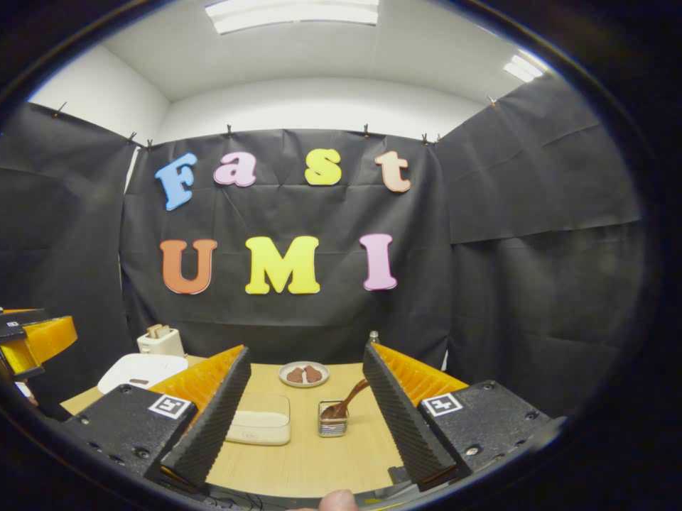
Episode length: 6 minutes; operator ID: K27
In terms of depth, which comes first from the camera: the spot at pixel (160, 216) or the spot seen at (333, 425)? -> The spot seen at (333, 425) is closer.
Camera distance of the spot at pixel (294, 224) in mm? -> 1102 mm or so.
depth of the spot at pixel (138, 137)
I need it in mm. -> 783 mm or so.
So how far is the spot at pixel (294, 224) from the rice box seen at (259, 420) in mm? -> Around 955 mm.
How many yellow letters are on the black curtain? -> There are two yellow letters.
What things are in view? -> Colourful letters, black curtain, table, toaster, plate, clear containers, brown utensil, white tray, gripper jaws
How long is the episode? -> 6 minutes
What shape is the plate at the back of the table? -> Round
